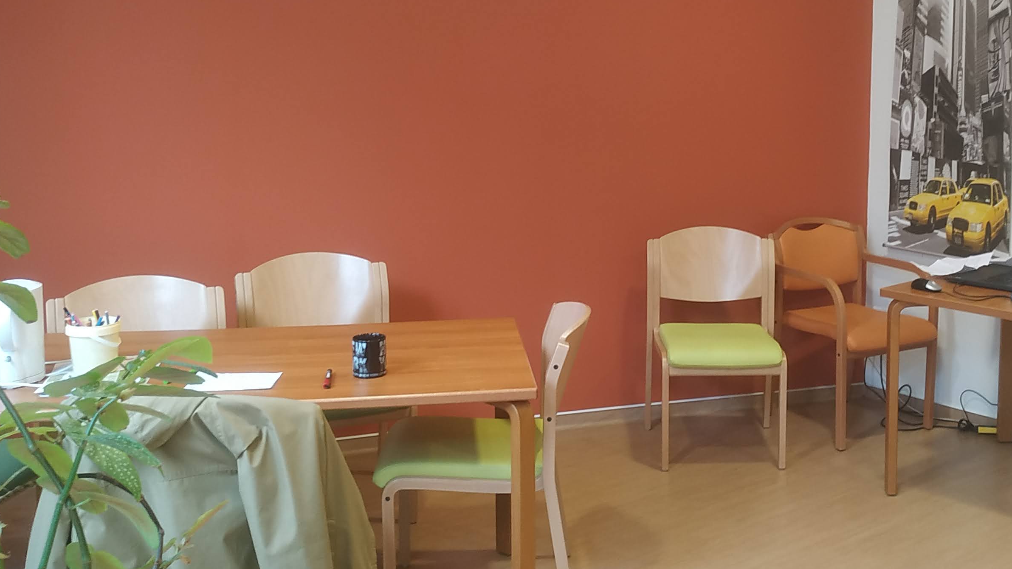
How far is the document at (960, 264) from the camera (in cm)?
447.4
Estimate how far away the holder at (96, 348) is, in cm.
299.5
